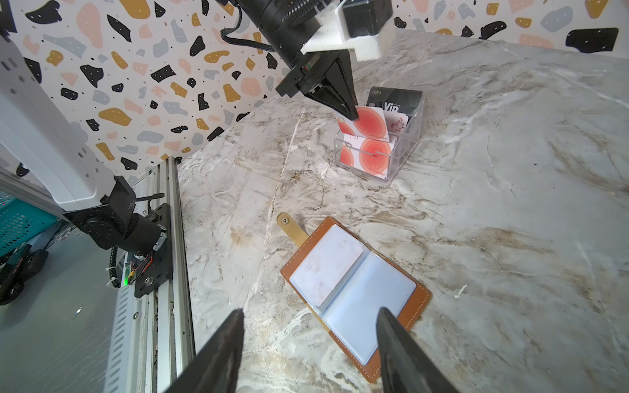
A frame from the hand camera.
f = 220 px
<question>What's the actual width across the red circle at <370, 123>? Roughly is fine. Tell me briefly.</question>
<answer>Edge to edge, the red circle at <370, 123> spans 4cm.</answer>
